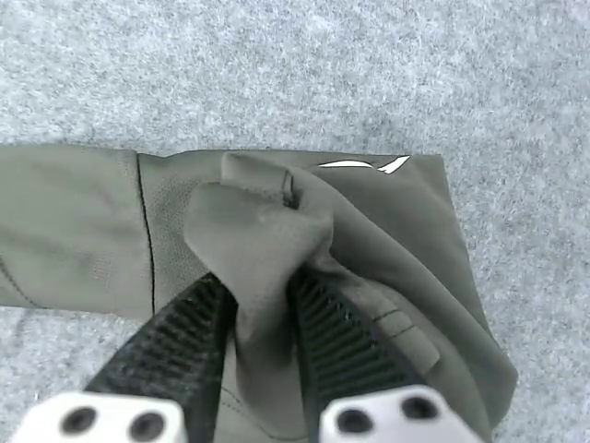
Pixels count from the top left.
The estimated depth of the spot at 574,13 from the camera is 216 mm.
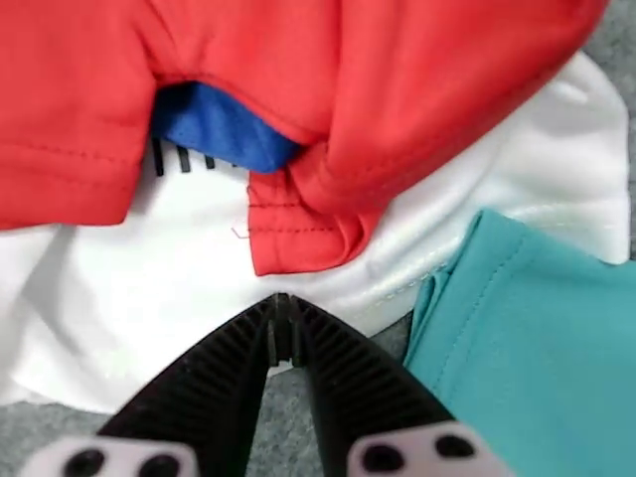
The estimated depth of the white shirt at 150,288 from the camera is 118 mm.
